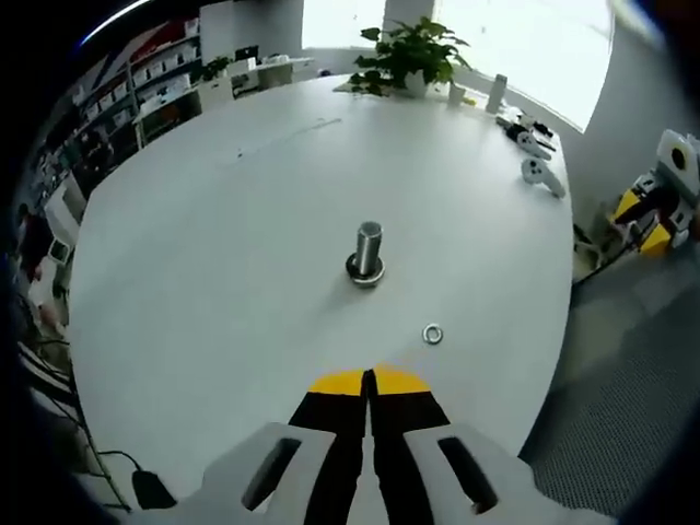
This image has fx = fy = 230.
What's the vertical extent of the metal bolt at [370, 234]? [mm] 68 mm
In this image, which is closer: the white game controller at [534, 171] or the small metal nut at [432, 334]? The small metal nut
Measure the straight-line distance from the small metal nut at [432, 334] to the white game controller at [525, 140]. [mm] 732 mm
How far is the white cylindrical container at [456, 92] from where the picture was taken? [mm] 698 mm
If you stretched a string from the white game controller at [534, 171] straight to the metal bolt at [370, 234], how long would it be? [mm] 475 mm
